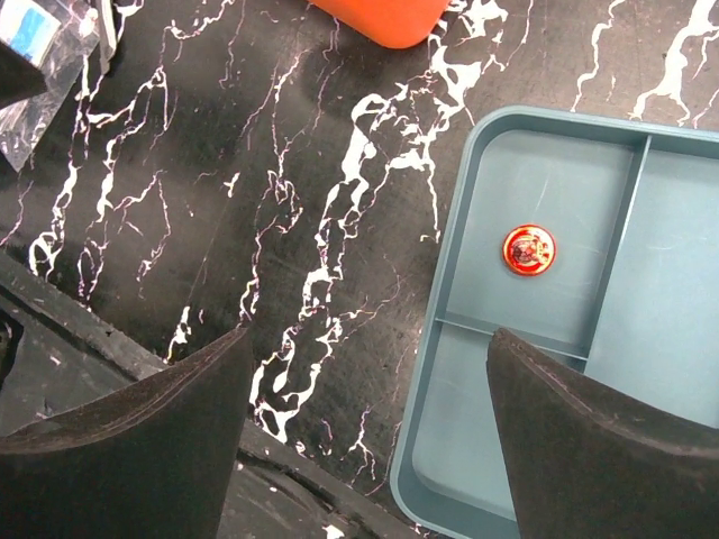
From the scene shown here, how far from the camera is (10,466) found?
0.168ft

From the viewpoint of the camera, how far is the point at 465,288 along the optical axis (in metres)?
0.26

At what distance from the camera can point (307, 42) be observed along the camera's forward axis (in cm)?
28.6

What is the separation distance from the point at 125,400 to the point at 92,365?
12.52 inches

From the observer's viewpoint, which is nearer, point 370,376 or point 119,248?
point 370,376

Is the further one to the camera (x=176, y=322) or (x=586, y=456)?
(x=176, y=322)

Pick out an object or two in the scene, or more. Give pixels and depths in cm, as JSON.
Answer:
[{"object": "teal divided tray", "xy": [707, 280], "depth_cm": 22.3}]

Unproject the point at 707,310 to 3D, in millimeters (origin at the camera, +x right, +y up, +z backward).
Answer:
(165, -19, -224)

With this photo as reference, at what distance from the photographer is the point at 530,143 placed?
246 millimetres

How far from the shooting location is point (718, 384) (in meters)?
0.22

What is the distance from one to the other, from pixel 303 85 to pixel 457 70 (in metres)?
0.09

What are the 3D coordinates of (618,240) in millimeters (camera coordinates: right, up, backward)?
(118, 13, -217)

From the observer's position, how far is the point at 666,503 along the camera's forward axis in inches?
2.22

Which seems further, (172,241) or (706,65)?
(172,241)

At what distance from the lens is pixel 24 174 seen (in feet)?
1.21

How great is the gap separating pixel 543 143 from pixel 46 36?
13.64 inches

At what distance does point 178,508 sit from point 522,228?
0.20 meters

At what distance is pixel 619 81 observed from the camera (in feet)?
0.76
